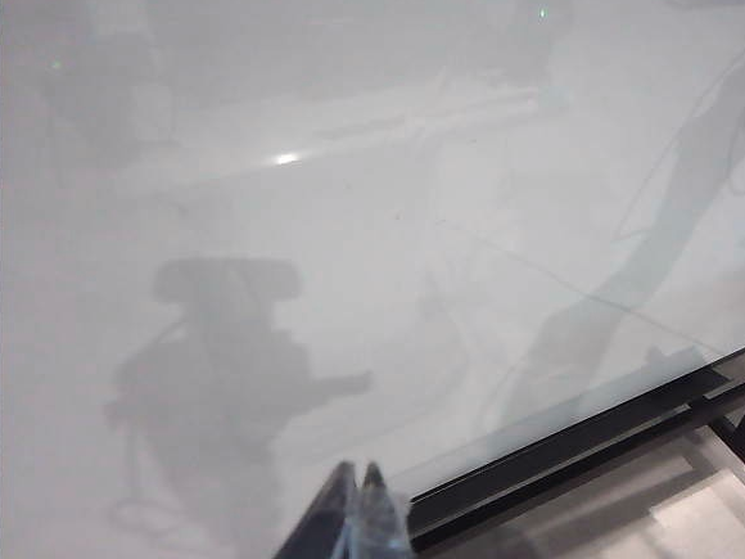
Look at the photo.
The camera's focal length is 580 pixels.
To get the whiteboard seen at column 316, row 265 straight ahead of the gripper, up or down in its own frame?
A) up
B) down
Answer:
B
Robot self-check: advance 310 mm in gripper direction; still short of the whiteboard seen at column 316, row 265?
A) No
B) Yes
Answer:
A
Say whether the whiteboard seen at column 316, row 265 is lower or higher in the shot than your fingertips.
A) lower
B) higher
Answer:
B
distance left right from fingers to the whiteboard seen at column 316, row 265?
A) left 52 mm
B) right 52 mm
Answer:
A
